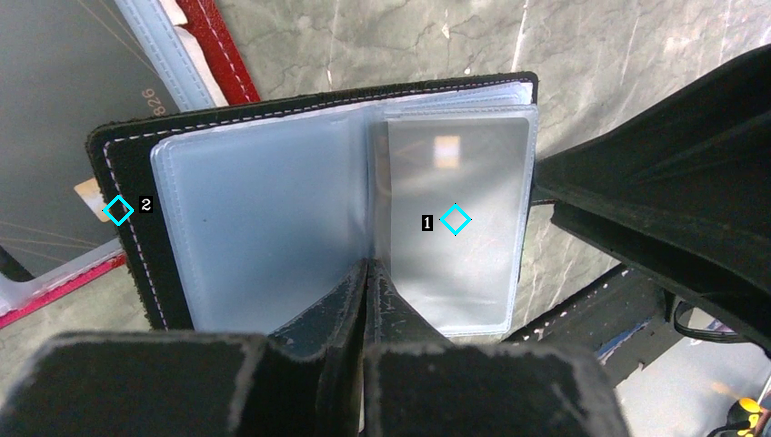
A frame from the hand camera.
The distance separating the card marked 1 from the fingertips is 4 centimeters.
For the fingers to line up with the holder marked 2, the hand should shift 6 centimeters left.
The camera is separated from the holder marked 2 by 9 centimeters.
